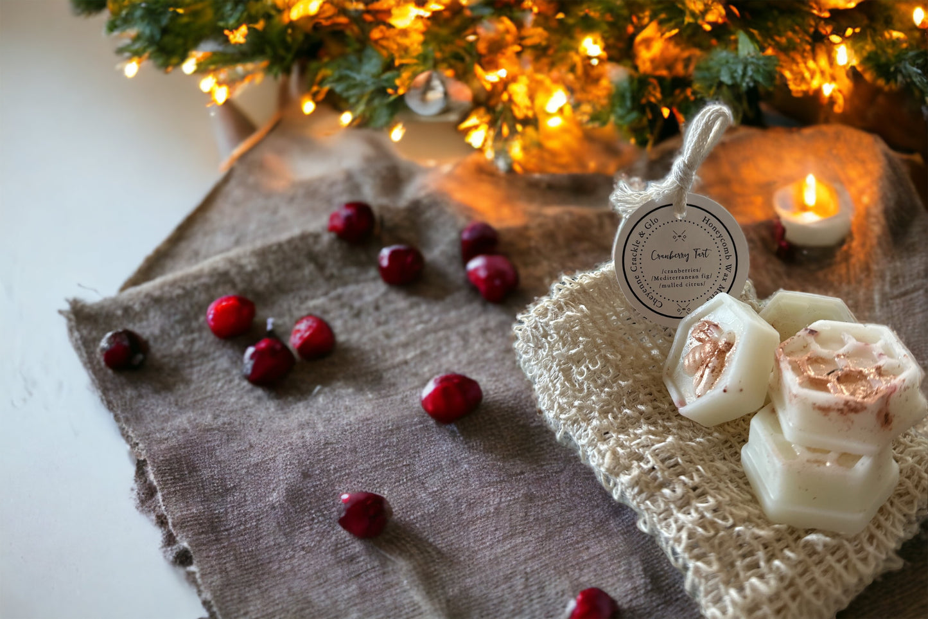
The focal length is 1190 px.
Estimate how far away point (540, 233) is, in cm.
47.6
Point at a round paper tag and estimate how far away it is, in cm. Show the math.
Pixel: (679, 258)
Opposite edges: (618, 278), (744, 236)
Size in pixels = √((744 - 618)² + (278 - 236)²) = 133 px
Actual size ≈ 4.1 cm
Depth = focal length · actual size / size in pixels = 1190 · 4.1 / 133 = 36.7 cm
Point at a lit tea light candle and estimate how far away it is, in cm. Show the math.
Pixel: (814, 212)
Opposite edges: (773, 197), (850, 226)
Size in pixels = √((850 - 773)² + (226 - 197)²) = 82 px
Actual size ≈ 3.2 cm
Depth = focal length · actual size / size in pixels = 1190 · 3.2 / 82 = 46.4 cm
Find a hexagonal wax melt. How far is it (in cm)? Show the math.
Pixel: (814, 479)
Opposite edges: (742, 454), (882, 502)
Size in pixels = √((882 - 742)² + (502 - 454)²) = 148 px
Actual size ≈ 4.0 cm
Depth = focal length · actual size / size in pixels = 1190 · 4.0 / 148 = 32.2 cm
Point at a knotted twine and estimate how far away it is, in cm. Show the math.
Pixel: (681, 166)
Opposite edges: (623, 216), (730, 112)
Size in pixels = √((730 - 623)² + (216 - 112)²) = 149 px
Actual size ≈ 4.5 cm
Depth = focal length · actual size / size in pixels = 1190 · 4.5 / 149 = 35.9 cm
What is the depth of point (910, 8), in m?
0.402
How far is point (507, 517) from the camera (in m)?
0.366
